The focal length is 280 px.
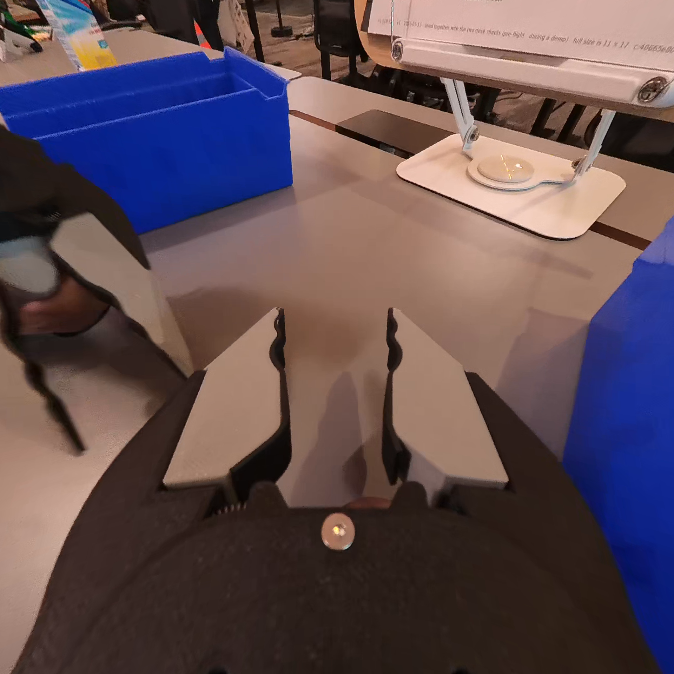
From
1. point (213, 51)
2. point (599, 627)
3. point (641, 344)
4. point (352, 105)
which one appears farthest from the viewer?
point (213, 51)

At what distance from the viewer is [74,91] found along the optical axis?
346 mm

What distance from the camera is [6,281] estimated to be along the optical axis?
0.480ft

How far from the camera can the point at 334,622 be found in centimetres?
4.0

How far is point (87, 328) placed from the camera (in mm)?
235

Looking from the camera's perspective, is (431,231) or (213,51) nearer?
(431,231)

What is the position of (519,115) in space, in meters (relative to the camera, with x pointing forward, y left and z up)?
(2.330, -1.499, 1.826)

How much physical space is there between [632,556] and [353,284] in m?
0.219

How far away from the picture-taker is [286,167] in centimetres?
34.3

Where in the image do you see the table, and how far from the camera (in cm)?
(364, 237), 29.6 cm

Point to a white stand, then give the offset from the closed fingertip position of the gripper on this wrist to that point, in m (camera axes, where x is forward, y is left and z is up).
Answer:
(510, 189), offset (0.170, -0.198, 0.153)

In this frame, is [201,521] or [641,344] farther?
[641,344]

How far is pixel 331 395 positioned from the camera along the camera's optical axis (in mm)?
196

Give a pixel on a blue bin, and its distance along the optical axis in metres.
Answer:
(164, 146), 0.266 metres

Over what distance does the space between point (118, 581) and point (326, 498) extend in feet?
0.417

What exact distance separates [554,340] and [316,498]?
202mm

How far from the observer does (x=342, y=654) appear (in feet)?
0.123

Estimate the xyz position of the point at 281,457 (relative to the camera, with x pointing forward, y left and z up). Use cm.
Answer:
(7.3, 1.4, -3.1)

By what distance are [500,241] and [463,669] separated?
1.039ft

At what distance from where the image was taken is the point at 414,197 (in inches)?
13.17
